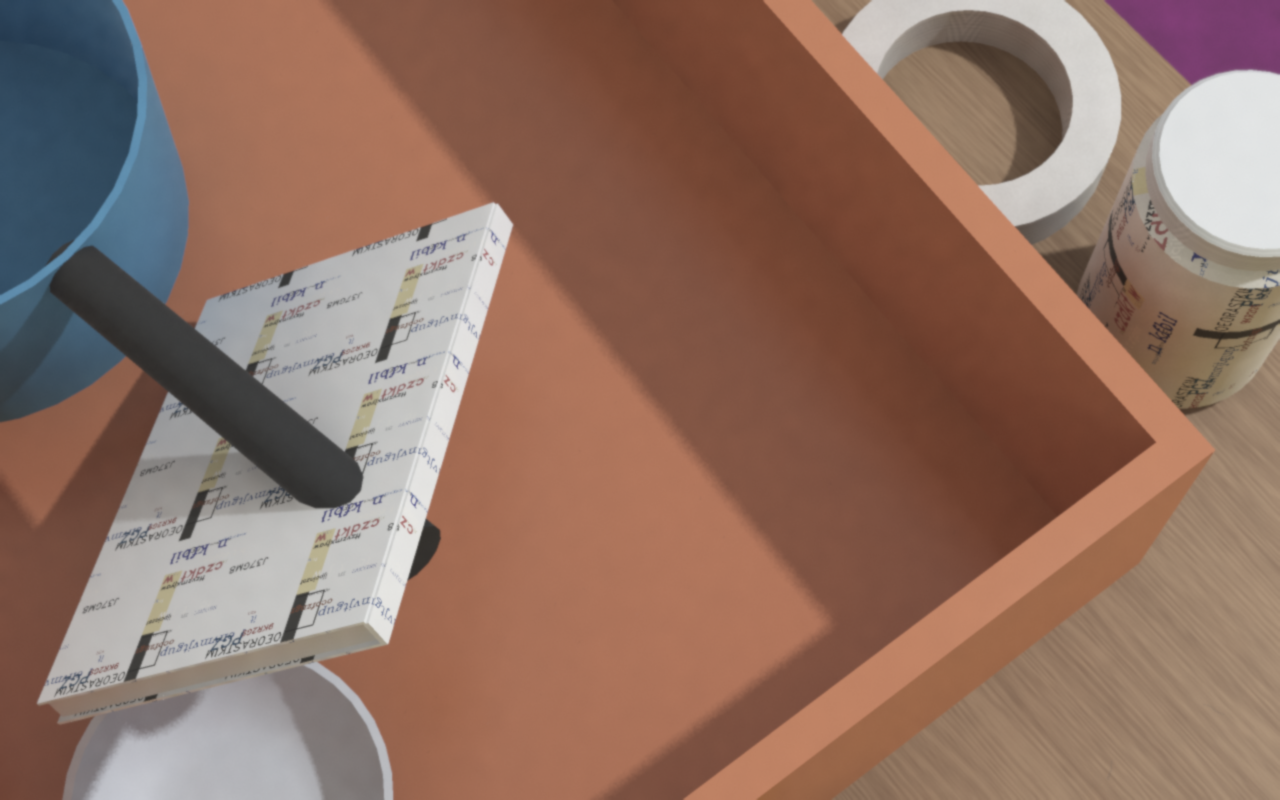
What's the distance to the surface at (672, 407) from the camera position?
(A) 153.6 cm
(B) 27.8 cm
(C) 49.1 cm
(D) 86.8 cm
(D)
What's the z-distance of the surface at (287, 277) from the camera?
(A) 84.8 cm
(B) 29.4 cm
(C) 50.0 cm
(A)
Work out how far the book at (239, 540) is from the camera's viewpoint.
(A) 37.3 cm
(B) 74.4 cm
(B)
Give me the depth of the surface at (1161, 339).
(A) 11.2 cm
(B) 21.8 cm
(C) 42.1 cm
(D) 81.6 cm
(D)
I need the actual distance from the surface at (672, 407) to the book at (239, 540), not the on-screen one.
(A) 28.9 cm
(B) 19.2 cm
(B)
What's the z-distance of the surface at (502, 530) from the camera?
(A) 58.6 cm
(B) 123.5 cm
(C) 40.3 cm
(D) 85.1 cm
(D)
